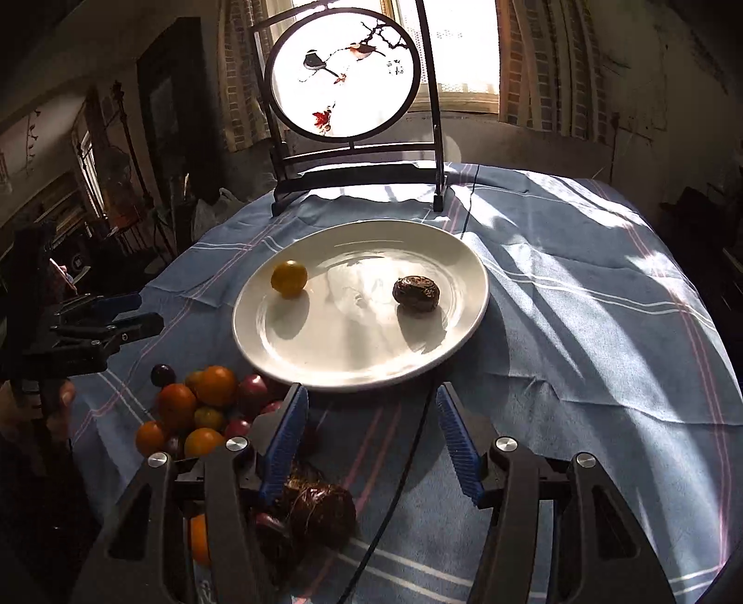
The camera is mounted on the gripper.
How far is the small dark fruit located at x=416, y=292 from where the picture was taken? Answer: roughly 0.258 m
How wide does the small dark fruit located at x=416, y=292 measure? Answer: roughly 0.044 m
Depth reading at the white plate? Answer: roughly 0.263 m
